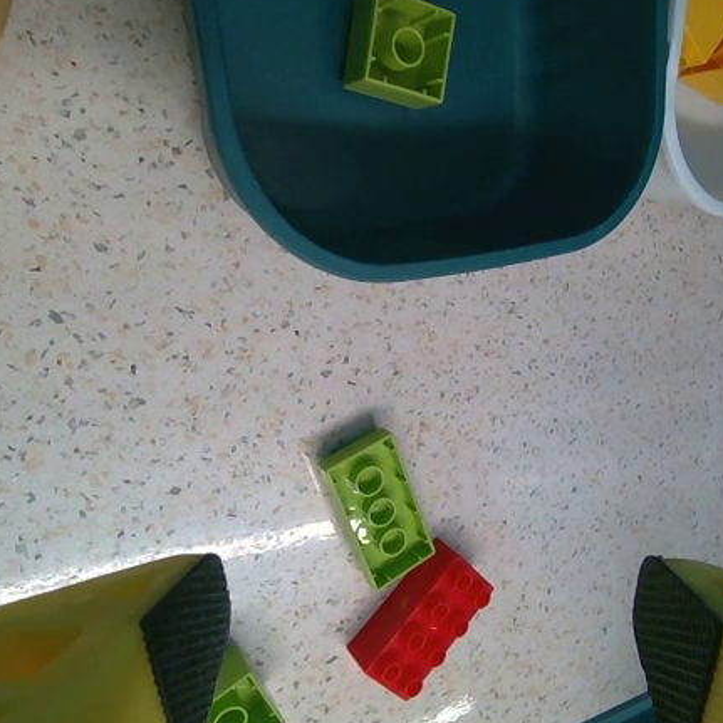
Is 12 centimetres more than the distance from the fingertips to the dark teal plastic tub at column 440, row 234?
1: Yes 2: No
2

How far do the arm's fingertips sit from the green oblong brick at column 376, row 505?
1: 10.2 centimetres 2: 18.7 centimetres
2

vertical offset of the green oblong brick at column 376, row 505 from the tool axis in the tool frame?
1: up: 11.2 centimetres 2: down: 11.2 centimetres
2

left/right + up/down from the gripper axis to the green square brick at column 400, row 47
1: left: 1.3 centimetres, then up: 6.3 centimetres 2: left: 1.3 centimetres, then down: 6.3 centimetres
1

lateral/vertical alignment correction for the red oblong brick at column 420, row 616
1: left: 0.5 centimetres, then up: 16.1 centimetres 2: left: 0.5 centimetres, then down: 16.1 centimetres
2

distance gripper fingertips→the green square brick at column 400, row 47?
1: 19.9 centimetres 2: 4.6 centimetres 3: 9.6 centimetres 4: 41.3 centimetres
1

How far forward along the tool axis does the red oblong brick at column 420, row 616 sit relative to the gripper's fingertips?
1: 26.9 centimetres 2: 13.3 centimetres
2

